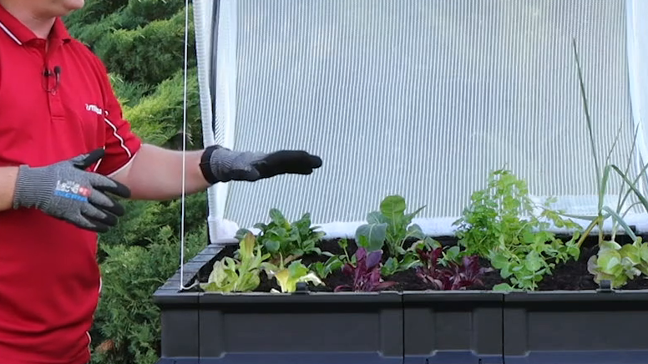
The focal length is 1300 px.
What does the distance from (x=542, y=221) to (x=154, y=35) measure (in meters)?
3.84

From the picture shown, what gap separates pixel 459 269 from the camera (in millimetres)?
2415

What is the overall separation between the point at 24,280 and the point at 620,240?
1352 millimetres

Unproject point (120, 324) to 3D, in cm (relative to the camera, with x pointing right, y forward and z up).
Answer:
(-77, 507, -54)

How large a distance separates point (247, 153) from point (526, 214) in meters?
0.67

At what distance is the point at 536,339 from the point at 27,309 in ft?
2.93

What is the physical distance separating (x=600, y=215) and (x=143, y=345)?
294 cm

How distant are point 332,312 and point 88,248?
60cm

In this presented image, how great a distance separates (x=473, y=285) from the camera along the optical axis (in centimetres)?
227

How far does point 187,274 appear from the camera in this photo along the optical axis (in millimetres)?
2399

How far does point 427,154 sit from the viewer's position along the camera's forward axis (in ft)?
10.4

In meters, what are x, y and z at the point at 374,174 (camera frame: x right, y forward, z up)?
(0.12, 3.17, 0.02)

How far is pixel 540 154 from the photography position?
3145 mm

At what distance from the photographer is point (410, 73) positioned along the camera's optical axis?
3.17 meters

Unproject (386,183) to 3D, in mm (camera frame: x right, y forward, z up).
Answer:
(152, 3167, -3)

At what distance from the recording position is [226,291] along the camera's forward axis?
2.23m

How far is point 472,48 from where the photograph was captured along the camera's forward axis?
3.16 m

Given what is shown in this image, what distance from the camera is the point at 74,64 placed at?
253cm
